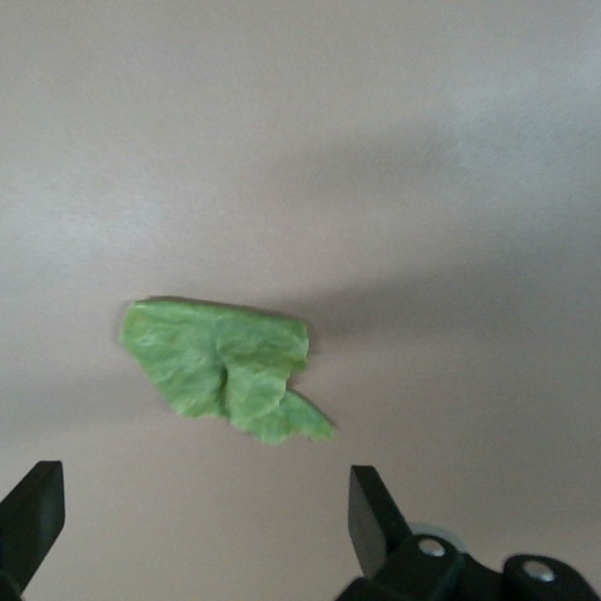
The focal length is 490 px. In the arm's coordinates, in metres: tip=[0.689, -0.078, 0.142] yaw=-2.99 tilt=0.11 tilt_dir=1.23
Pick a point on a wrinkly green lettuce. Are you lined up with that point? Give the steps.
Wrinkly green lettuce: pixel (222, 369)
Where the gripper would land: (232, 367)
Gap right in the image ≈ -0.007 m
Gap up in the image ≈ -0.005 m
Image right, in the arm's axes = (cos(yaw), sin(yaw)) = (cos(-2.99), sin(-2.99)) = (-0.989, -0.151)
Image up, in the arm's axes = (-sin(yaw), cos(yaw)) = (0.151, -0.989)
Move = gap right × image right + gap up × image up = -0.007 × (-0.989, -0.151) + (-0.005) × (0.151, -0.989) = (0.006, 0.006) m
Target = tip + move = (0.689, -0.078) + (0.006, 0.006) = (0.695, -0.072) m
Distance to move = √(0.006² + 0.006²) = 0.008 m
Lined up (within 0.02 m)? 0.008 < 0.02, so yes
